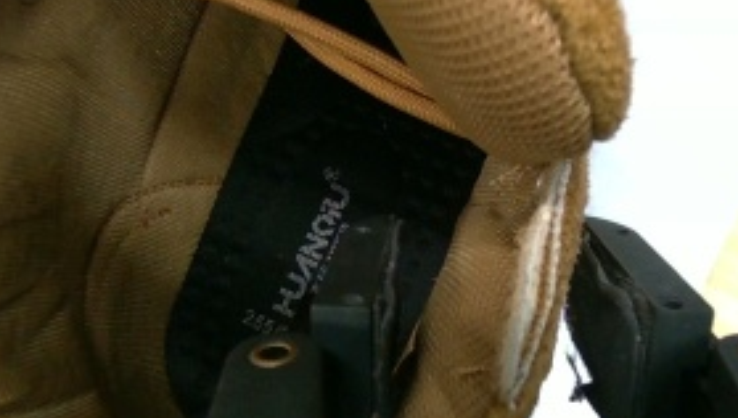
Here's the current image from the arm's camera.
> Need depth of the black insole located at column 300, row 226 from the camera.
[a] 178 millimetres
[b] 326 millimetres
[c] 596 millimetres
[a]
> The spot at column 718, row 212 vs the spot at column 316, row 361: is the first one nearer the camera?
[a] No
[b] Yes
[a]
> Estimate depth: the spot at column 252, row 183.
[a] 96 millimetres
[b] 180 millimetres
[b]
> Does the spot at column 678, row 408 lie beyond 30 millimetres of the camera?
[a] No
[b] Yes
[b]
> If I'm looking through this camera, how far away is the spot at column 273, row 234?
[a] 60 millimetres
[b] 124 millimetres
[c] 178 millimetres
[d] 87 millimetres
[c]
